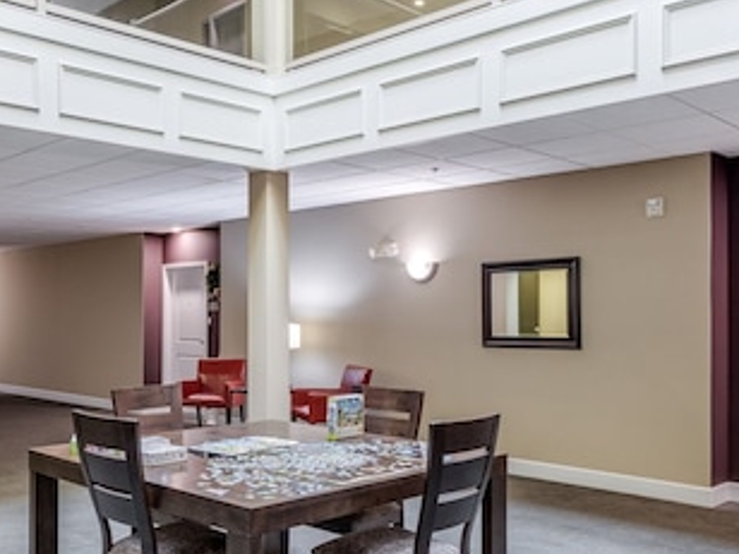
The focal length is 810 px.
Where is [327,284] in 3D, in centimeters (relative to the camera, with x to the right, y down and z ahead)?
(-47, 8, 844)

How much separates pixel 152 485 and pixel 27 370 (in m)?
10.9

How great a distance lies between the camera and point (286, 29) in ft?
20.3

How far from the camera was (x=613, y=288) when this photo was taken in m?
6.49

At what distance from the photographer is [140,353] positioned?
10.5 meters

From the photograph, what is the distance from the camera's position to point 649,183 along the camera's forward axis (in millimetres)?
6336

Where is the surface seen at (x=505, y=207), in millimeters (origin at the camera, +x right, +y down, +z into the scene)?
(1114, -579, 7131)

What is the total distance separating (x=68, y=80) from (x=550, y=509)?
166 inches

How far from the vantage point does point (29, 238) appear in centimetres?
1116

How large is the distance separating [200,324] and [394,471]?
7.68m

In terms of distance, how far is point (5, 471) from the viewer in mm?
6510

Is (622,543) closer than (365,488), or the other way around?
(365,488)

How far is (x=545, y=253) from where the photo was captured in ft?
22.5

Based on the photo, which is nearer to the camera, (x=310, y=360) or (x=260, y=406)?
(x=260, y=406)

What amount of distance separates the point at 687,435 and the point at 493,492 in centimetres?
309

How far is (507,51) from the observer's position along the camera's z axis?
16.3ft

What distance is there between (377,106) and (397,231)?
2.39 meters

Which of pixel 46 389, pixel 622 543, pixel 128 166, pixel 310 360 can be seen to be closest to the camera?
pixel 622 543

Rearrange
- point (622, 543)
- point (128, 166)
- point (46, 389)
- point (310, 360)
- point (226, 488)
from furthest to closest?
point (46, 389)
point (310, 360)
point (128, 166)
point (622, 543)
point (226, 488)

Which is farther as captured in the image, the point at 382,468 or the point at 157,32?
the point at 157,32

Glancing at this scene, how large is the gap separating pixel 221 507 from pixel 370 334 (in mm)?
5530

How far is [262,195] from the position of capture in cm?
629

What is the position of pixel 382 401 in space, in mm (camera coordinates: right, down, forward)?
(55, 668, 4313)
